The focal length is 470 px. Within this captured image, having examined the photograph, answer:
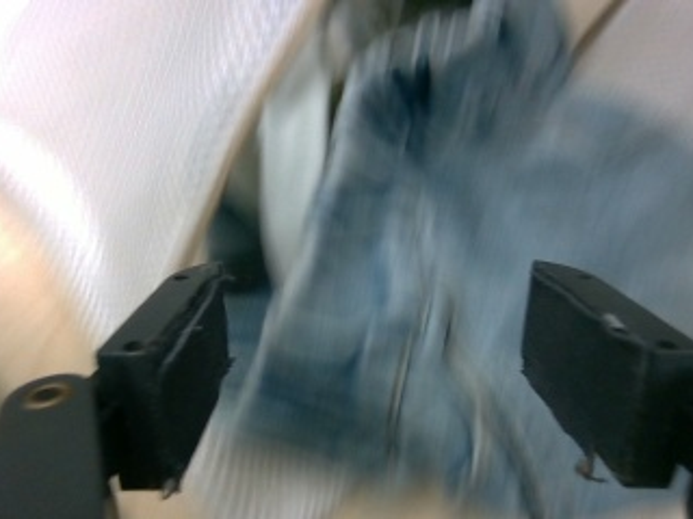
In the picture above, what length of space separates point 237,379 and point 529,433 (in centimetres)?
12.1

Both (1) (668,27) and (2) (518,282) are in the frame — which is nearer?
(2) (518,282)

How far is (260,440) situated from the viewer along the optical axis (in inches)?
7.40

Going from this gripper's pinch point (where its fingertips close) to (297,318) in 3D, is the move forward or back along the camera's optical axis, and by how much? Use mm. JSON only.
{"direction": "forward", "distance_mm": 84}

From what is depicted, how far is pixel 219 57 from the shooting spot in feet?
0.807

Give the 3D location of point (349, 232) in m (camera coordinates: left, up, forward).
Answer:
(-0.001, 0.012, 0.214)

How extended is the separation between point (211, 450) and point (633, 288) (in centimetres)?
20.1

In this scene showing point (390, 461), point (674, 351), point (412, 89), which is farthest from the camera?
point (412, 89)

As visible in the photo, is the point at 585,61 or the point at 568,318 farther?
the point at 585,61

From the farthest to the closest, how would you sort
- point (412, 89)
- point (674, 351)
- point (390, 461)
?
point (412, 89), point (390, 461), point (674, 351)

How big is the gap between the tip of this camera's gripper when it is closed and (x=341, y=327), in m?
0.089

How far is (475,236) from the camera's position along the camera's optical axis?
226mm

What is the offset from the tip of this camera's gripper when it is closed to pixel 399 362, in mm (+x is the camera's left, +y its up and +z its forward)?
(-13, -37, 84)

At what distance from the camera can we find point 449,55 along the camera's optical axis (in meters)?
0.230

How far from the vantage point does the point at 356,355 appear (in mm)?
195

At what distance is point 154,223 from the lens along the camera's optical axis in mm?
225

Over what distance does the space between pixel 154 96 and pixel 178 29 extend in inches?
1.69

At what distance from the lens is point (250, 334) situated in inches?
7.77

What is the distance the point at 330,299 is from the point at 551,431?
105 millimetres

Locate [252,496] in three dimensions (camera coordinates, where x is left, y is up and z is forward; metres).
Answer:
(0.036, -0.092, 0.180)

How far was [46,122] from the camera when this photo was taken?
25.5cm

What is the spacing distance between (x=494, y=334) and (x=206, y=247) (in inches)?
5.31

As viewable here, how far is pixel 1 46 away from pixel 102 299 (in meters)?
0.195

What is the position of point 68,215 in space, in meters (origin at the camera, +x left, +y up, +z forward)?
(0.139, 0.022, 0.230)

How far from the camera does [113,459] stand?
6.7 centimetres

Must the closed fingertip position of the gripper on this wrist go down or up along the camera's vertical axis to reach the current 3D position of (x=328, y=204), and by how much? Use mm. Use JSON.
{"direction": "up", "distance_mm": 32}

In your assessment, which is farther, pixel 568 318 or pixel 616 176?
pixel 616 176
